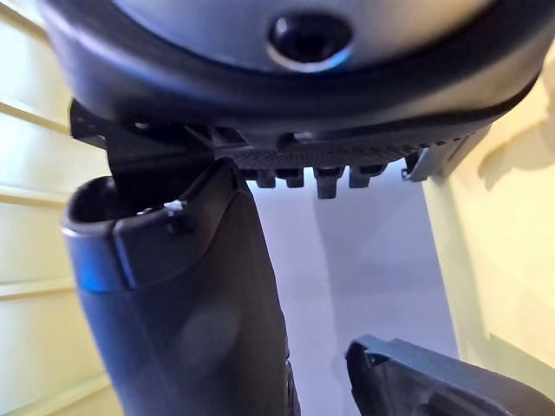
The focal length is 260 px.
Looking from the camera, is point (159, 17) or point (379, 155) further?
point (379, 155)

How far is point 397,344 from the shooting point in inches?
2.75

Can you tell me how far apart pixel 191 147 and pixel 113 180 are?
2.0cm

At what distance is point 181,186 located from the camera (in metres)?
0.060

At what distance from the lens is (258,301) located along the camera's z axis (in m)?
0.066

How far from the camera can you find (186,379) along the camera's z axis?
61mm

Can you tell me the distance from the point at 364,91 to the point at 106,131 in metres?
0.059

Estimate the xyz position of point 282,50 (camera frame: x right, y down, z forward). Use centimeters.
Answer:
(0.0, -2.9, 4.7)

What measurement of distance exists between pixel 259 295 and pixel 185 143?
0.134ft

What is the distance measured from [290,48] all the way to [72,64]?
0.043 m

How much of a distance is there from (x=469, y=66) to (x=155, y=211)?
6.0cm

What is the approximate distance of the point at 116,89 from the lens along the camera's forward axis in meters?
0.054

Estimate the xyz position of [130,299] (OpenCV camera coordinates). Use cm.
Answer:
(-3.1, 1.8, 5.3)

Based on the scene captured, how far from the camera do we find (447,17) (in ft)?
0.146

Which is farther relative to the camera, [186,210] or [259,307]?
[259,307]

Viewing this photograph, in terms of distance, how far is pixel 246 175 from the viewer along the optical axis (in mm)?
89

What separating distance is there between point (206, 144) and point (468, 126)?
0.059 metres

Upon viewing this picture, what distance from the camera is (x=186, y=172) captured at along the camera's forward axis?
0.199 feet

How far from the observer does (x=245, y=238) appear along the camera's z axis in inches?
2.29

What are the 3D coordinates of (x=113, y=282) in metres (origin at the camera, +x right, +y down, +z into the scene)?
(-0.033, 0.014, 0.051)
